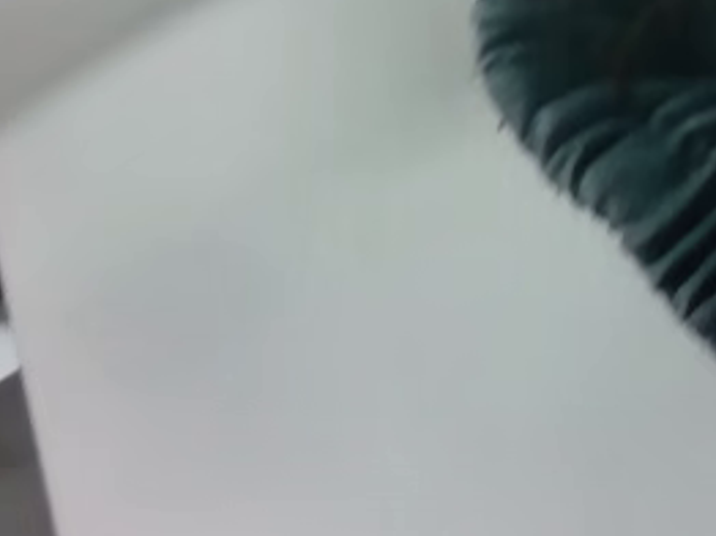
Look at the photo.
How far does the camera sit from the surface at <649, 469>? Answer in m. Approximately 0.277 m.
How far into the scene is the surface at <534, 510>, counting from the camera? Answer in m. 0.287 m from the camera.
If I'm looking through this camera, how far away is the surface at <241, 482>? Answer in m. It's about 0.321 m away.
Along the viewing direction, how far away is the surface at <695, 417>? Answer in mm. The depth is 275 mm.
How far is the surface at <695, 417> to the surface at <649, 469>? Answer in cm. Close to 1.2 cm.
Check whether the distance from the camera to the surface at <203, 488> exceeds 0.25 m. yes
